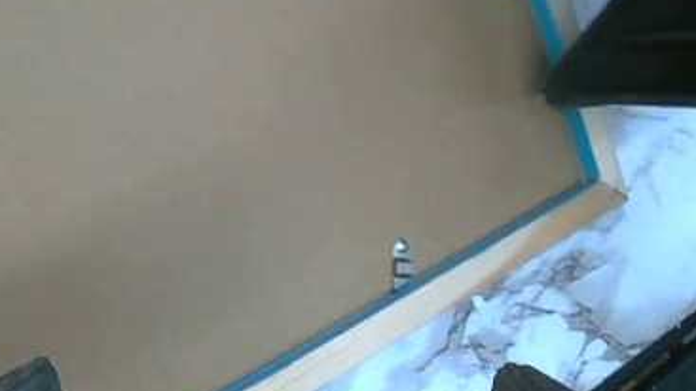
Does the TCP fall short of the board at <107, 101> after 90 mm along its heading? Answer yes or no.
Yes.
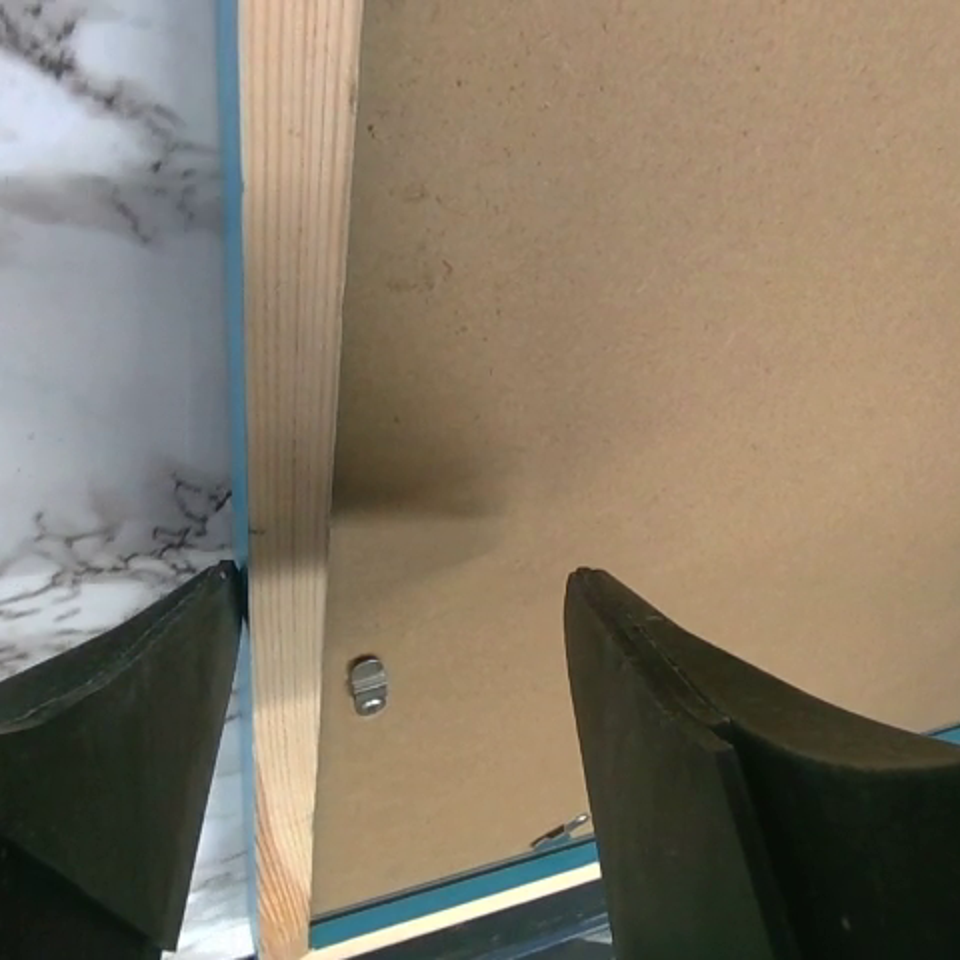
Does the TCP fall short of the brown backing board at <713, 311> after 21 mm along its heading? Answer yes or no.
Yes.
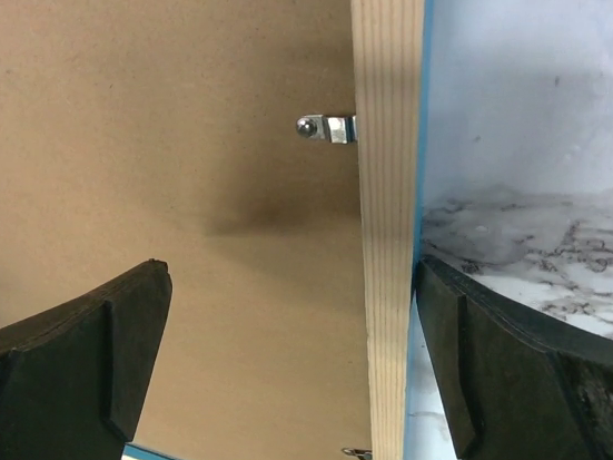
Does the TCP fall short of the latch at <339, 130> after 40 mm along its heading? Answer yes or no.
No.
